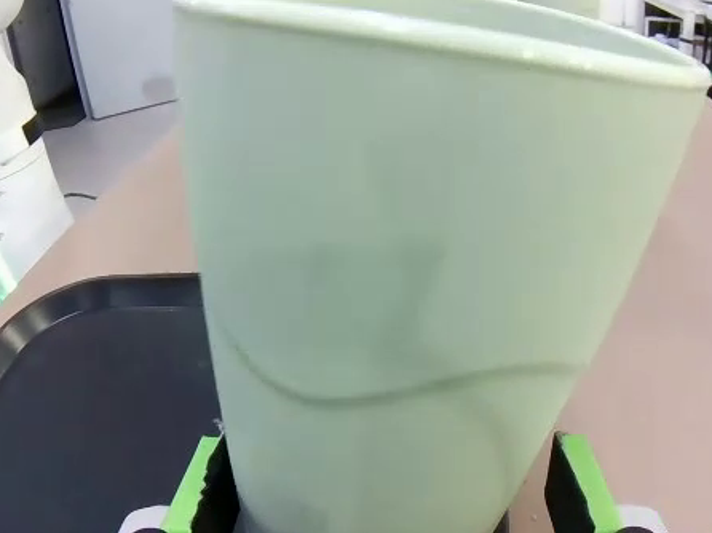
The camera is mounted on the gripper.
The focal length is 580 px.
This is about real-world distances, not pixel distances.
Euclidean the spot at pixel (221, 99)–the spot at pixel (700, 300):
282 millimetres
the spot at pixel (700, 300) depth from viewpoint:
266 millimetres
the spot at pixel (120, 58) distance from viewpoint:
3725 millimetres
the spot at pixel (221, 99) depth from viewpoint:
68 millimetres
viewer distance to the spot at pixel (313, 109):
63 millimetres
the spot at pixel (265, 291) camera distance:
80 millimetres
